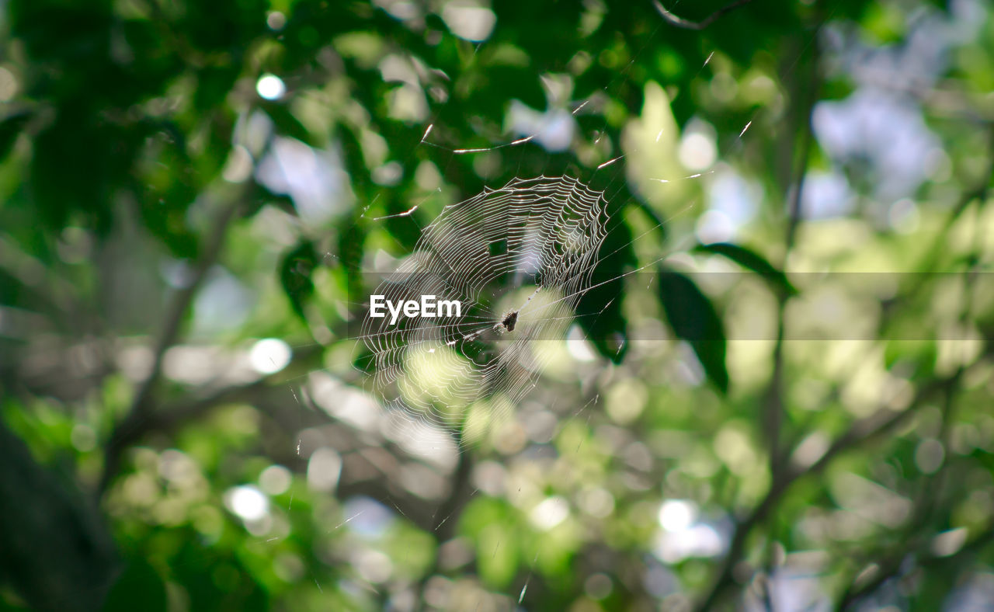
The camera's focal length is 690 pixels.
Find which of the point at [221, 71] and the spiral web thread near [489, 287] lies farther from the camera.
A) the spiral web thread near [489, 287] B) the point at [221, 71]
A
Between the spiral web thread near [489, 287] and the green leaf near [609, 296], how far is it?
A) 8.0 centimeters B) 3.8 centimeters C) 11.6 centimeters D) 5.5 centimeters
C
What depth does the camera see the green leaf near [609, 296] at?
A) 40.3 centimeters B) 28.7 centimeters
A
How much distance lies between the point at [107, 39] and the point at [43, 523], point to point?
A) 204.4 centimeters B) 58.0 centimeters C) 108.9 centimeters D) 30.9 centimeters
D
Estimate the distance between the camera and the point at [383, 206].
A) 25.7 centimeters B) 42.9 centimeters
B
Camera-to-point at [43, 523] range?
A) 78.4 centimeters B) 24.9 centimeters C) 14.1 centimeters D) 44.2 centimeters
D
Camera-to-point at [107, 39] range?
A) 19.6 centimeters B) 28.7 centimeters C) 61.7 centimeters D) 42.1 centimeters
D
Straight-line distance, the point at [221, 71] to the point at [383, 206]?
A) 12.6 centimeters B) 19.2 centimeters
A
